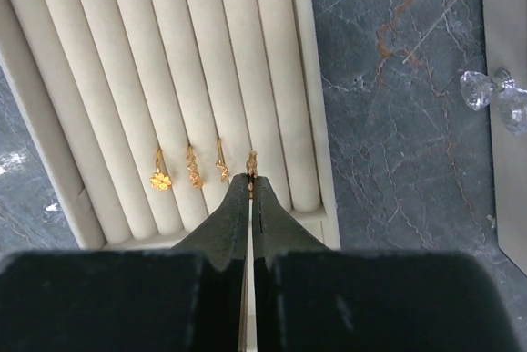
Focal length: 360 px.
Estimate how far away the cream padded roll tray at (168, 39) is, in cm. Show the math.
Actual span ≈ 13.3 cm
Edge pixels: (23, 114), (320, 76)
Span in pixels = √((320 - 23)² + (114 - 76)²) = 299 px
Distance = focal length × actual span / span in pixels = 360 × 13.3 / 299 = 16.0 cm
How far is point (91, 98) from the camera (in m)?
0.170
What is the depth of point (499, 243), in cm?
21.9
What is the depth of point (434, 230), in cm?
22.1
